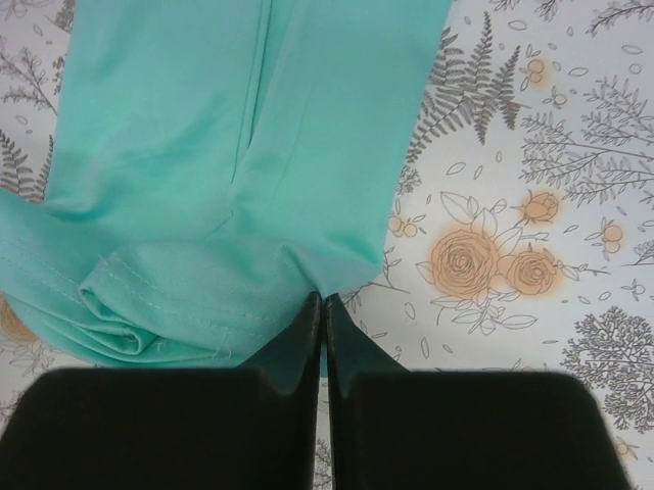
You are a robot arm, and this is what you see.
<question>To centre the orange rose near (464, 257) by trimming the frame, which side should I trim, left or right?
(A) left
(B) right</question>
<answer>A</answer>
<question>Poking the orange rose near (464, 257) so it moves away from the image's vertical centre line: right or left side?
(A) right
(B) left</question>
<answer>B</answer>
